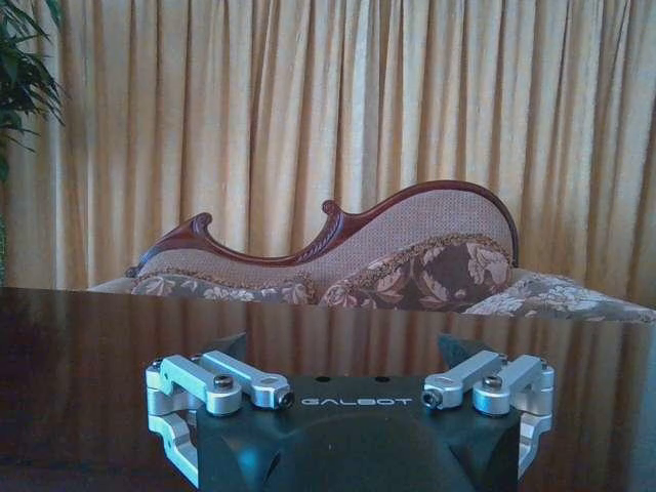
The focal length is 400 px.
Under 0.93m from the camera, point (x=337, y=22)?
No.
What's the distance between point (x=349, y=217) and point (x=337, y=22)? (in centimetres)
117.9cm.
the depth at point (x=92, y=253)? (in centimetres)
232.0cm.
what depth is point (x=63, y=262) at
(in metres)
2.348m.
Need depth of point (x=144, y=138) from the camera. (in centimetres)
228.9cm.
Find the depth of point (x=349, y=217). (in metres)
1.755m.
